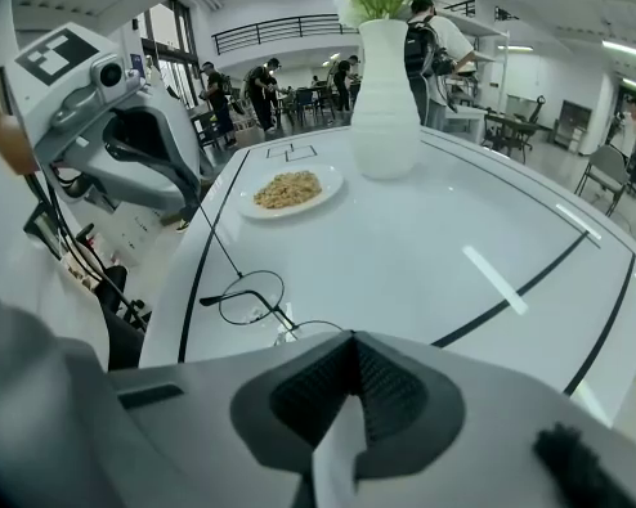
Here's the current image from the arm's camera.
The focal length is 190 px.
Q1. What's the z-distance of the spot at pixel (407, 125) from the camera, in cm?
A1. 18.6 cm

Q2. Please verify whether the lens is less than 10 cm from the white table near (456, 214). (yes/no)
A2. No

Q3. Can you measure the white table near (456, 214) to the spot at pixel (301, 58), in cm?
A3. 672.9 cm

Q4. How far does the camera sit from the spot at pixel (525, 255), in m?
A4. 0.116 m

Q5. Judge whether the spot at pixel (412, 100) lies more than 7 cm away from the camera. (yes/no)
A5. Yes

